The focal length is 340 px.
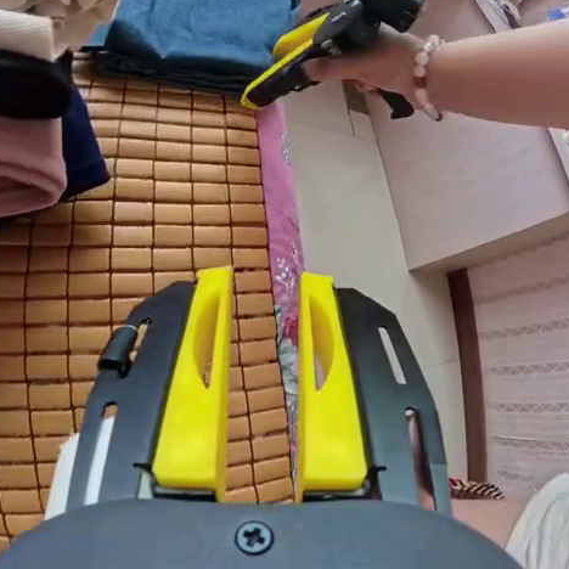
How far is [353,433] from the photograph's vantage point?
0.071 metres

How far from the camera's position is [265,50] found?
419mm

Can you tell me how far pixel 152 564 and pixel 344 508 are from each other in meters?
0.034

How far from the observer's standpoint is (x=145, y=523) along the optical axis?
4.7 cm

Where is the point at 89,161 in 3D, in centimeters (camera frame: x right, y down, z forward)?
(-18.5, -11.7, 27.9)

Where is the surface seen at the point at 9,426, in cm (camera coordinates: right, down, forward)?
(-26.2, 14.0, 24.7)

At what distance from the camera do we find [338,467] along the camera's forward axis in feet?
0.212

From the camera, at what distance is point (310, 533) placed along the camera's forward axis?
0.159 ft

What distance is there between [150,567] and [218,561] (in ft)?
0.036

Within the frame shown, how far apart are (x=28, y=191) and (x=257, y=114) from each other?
35.1 centimetres

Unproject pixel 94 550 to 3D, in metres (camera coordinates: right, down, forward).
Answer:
(-0.031, 0.045, 0.041)

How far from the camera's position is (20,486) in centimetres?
23.6

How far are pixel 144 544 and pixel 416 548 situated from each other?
0.149ft

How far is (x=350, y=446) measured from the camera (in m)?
0.069

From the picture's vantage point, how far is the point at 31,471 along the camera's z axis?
0.809 feet

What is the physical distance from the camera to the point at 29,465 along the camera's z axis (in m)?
0.248
